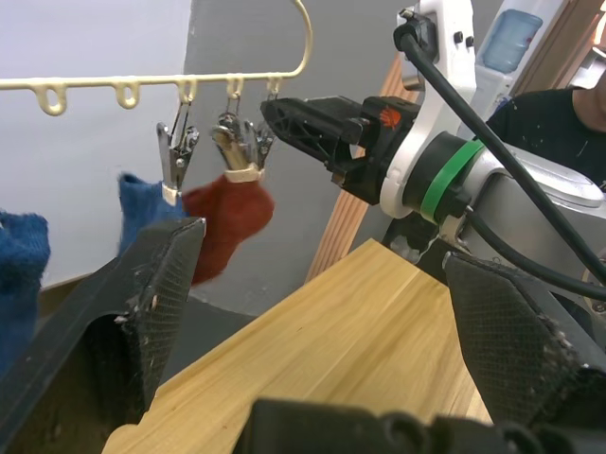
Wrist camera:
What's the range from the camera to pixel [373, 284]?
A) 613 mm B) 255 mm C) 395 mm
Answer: A
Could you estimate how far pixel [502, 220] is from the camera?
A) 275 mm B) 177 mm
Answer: B
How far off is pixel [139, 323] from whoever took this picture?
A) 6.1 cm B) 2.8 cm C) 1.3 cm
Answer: A
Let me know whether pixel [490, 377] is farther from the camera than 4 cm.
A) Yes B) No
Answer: A
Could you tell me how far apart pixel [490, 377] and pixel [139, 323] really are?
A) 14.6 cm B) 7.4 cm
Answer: B
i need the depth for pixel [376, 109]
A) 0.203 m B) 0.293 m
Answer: A
